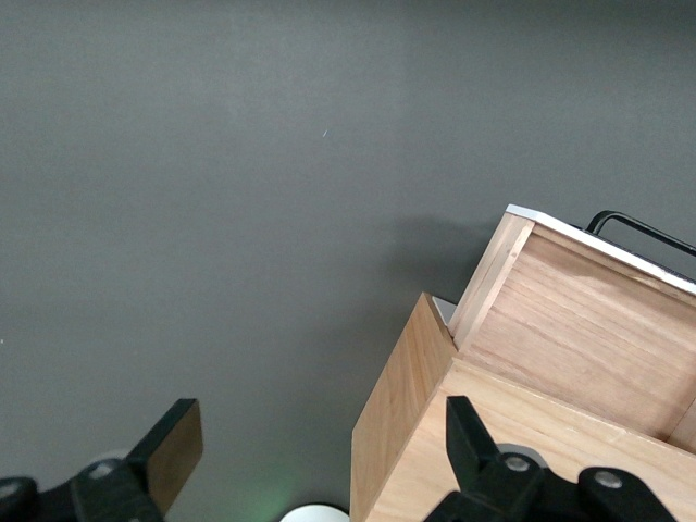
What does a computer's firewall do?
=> Filters network traffic
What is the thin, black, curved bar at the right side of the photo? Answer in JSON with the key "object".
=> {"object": "handle"}
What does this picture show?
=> A robot gripper's black fingers are near a light wooden cabinet with an open drawer, against a plain grey surface.
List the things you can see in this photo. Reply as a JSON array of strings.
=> ["wooden cabinet", "open drawer", "black handle", "gripper fingers", "grey surface", "white round object"]
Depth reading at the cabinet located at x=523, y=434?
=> ~41.8 centimetres
